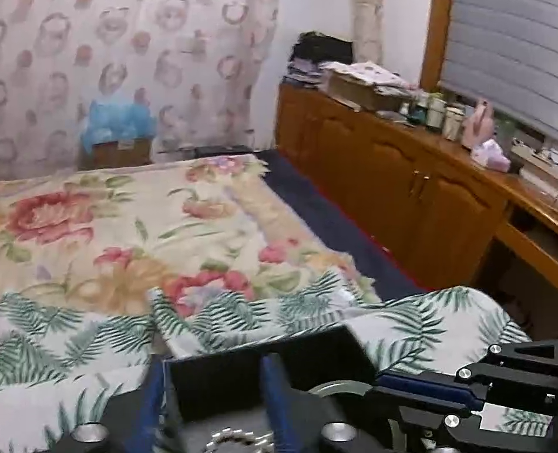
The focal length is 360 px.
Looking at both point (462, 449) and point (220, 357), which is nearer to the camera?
point (462, 449)

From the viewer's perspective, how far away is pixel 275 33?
77.75 inches

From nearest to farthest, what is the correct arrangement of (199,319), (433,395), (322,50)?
1. (433,395)
2. (199,319)
3. (322,50)

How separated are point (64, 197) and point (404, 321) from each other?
1.029 metres

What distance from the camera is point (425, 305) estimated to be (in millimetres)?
364

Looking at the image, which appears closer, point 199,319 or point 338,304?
point 199,319

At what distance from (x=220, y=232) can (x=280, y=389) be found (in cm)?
86.4

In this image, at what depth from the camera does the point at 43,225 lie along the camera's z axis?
2.758ft

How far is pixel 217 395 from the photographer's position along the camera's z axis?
0.211 m

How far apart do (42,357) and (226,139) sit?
5.948ft

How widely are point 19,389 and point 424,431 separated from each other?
0.260 metres

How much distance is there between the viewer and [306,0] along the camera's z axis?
1940 millimetres

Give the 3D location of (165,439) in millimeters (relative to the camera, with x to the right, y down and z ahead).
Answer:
(-69, 137, 194)

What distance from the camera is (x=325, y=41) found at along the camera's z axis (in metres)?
1.935

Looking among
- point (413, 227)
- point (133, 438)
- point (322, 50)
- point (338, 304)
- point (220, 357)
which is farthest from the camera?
point (322, 50)

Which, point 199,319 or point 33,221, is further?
point 33,221

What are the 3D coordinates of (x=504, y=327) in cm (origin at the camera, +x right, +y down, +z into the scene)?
(27.9, 10.8, 36.5)

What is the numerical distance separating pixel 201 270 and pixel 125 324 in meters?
0.233

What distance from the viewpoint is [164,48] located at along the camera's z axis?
5.607 feet

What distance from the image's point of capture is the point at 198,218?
1000 millimetres

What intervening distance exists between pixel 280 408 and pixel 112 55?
77.25 inches

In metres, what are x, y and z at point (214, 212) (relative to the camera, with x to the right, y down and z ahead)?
(-0.186, -0.041, 1.043)

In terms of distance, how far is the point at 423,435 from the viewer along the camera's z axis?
0.137 m
